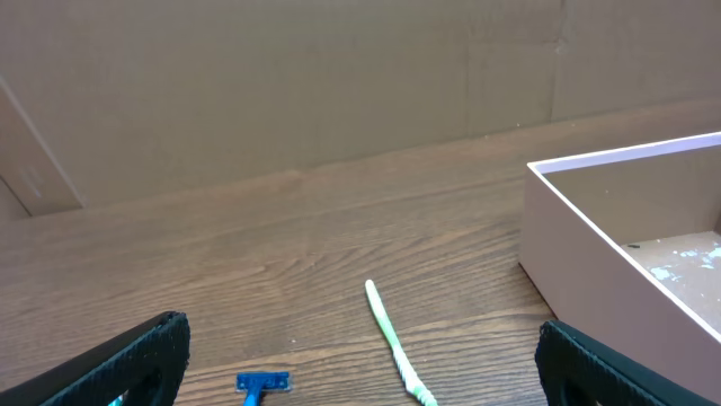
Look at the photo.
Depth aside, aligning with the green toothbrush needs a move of 3 cm right and 15 cm down.
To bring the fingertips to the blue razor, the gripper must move 7 cm left, 16 cm down and 11 cm forward.
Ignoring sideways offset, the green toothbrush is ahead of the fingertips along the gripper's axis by 14 cm.
